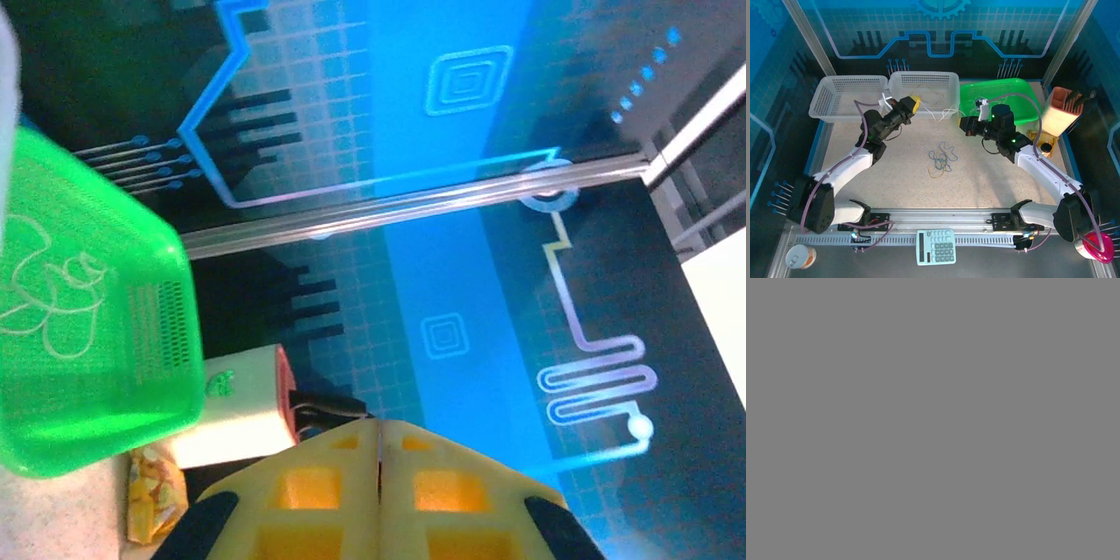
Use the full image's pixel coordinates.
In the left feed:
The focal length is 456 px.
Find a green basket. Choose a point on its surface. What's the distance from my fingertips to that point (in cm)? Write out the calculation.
Where the fingertips would meet: pixel (378, 446), depth ≈ 9.3 cm
Green basket: pixel (111, 398), depth ≈ 55.8 cm
Forward = object depth − fingertip depth = 55.8 − 9.3 = 46.5 cm
Right of the fingertips ≈ -32.6 cm
Down from the fingertips ≈ 11.3 cm
Total distance = √(forward² + right² + down²) = √(46.5² + (-32.6)² + 11.3²) = 57.9 cm
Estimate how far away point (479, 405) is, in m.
0.765
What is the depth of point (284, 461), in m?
0.073
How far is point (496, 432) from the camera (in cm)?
75.0
